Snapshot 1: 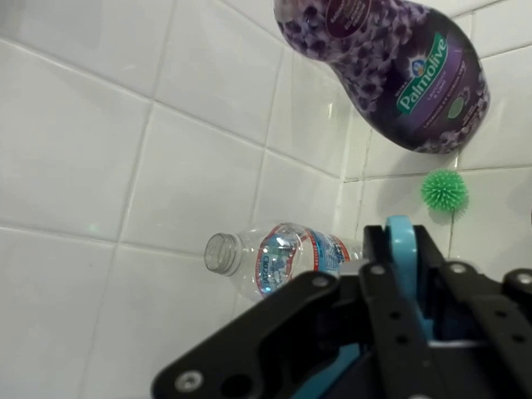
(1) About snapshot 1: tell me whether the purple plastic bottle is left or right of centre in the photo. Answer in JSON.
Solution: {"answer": "right"}
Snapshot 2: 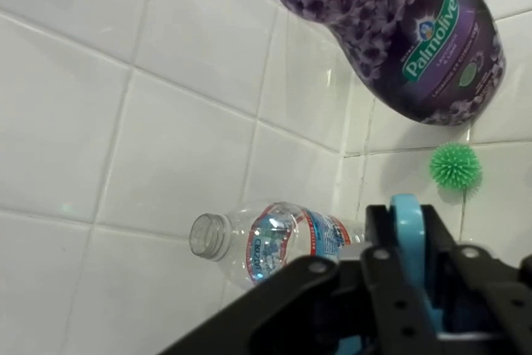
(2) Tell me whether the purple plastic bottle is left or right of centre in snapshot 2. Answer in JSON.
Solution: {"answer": "right"}
